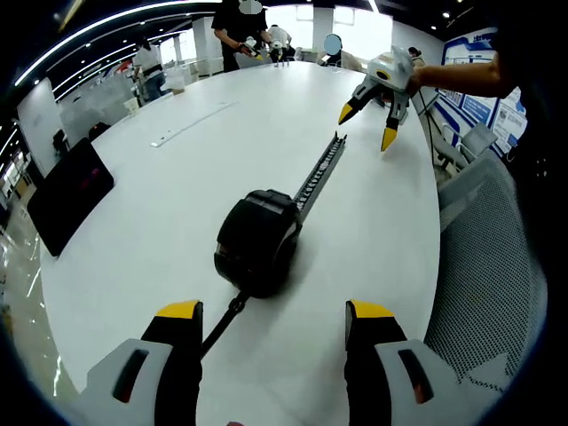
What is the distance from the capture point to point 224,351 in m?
0.139

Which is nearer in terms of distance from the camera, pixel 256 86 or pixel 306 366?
pixel 306 366

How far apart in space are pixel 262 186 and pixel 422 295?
269mm

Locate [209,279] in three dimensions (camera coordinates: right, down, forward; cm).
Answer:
(-7.7, 6.7, 18.5)

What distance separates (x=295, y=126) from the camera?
395 millimetres

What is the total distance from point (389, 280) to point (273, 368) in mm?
160

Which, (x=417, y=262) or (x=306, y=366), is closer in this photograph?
(x=306, y=366)

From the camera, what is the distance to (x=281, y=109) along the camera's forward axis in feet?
1.532

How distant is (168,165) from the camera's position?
310 mm

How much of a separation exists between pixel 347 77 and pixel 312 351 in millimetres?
1427

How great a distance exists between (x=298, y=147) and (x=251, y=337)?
1.033 feet

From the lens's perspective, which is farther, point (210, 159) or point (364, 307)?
point (210, 159)

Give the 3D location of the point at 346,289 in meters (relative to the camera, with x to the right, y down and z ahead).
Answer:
(0.071, 0.078, 0.183)

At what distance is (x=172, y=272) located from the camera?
18.7 cm

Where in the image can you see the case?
[258, 240]

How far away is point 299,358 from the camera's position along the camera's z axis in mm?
141

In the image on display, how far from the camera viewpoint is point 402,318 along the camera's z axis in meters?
0.158

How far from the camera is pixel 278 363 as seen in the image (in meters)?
0.137
